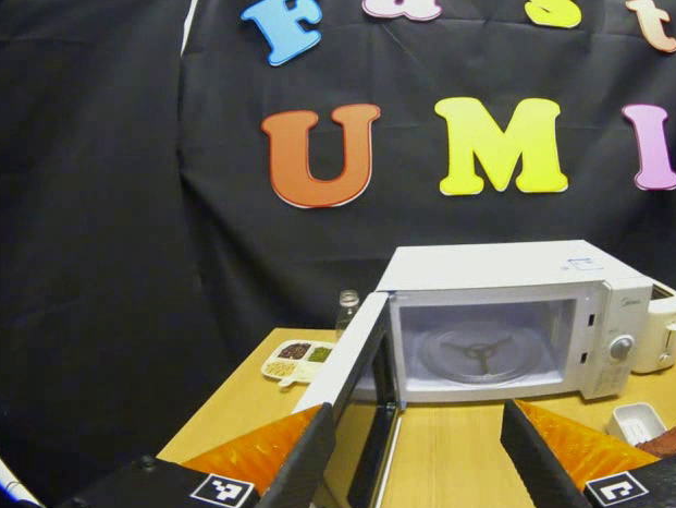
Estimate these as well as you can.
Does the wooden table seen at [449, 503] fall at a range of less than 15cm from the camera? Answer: no
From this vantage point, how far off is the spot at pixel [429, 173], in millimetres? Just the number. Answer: 822
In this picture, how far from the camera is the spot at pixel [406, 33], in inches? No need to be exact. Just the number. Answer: 30
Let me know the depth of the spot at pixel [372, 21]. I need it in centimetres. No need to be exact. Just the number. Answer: 76
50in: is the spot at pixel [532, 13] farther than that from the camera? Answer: no
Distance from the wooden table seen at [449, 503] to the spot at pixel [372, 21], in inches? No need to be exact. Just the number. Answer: 46
